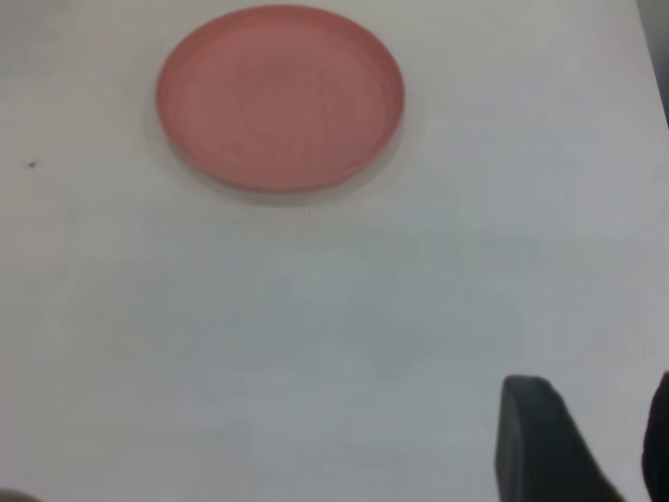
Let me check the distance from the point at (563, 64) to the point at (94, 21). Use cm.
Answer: approximately 43.6 centimetres
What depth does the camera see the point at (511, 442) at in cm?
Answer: approximately 11.3 centimetres
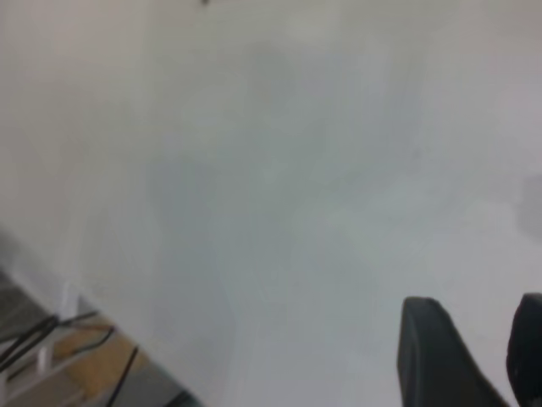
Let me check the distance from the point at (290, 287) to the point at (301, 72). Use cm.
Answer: approximately 11.3 centimetres
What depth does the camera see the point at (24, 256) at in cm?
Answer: approximately 43.5 centimetres
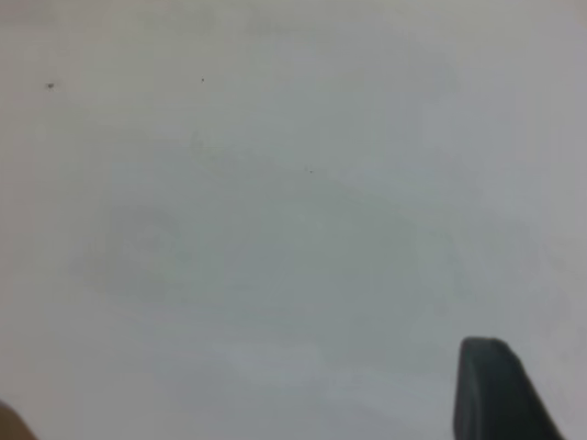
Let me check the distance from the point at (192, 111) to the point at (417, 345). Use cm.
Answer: approximately 26.0 centimetres
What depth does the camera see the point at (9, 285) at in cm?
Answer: approximately 45.9 centimetres
